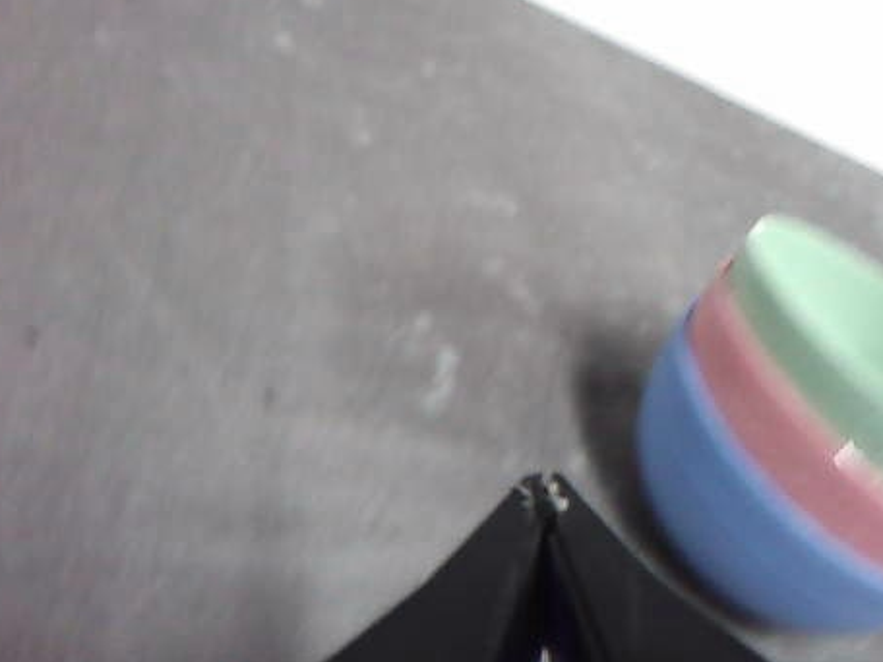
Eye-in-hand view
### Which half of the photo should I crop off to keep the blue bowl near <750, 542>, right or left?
left

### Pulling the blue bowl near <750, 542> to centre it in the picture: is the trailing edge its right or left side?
right

